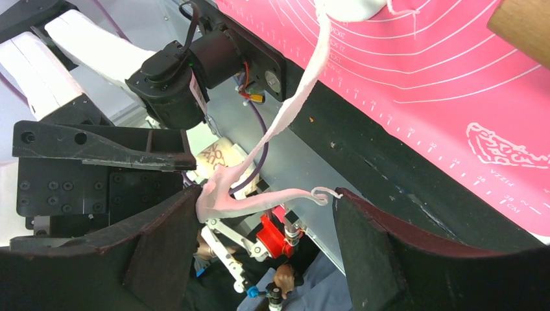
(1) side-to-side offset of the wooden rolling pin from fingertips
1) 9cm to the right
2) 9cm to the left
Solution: 1
